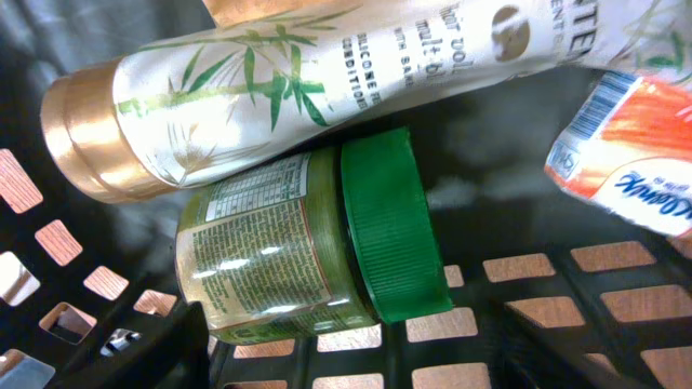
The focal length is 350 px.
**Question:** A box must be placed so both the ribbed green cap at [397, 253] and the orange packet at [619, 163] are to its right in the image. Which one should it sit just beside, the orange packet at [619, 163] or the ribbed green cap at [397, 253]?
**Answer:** the ribbed green cap

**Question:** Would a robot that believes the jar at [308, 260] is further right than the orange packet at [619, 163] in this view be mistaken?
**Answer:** yes

